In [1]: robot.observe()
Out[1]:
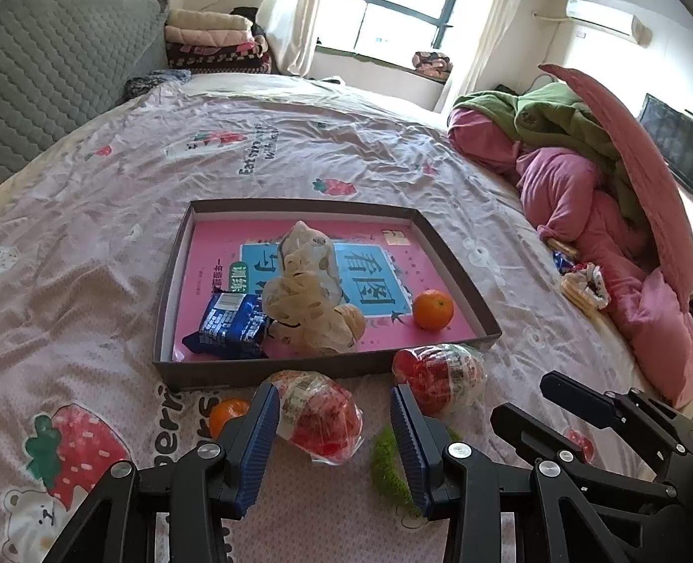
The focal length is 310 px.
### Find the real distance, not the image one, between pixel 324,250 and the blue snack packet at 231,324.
around 8.9 centimetres

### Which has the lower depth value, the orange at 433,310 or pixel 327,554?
pixel 327,554

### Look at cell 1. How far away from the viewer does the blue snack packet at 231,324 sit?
around 21.7 centimetres

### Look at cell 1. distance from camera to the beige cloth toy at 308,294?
around 19.9 centimetres

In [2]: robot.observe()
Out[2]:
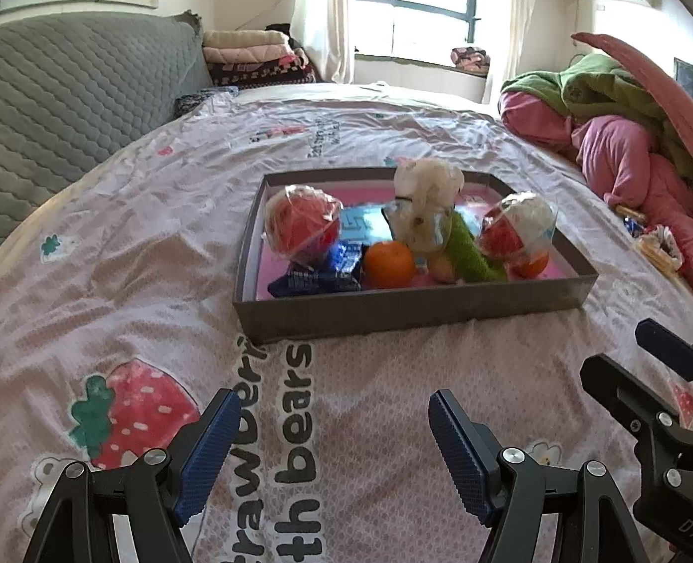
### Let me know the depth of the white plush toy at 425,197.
around 22.5 centimetres

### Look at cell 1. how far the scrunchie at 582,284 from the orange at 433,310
around 43.4 centimetres

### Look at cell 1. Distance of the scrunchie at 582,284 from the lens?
around 47.6 centimetres

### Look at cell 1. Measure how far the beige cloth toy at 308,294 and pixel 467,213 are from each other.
around 45.1 centimetres

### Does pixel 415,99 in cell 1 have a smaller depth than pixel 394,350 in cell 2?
no

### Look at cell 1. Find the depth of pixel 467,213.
around 54.4 centimetres

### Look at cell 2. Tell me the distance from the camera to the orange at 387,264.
around 21.7 centimetres

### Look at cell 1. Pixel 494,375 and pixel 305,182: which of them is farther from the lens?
pixel 305,182

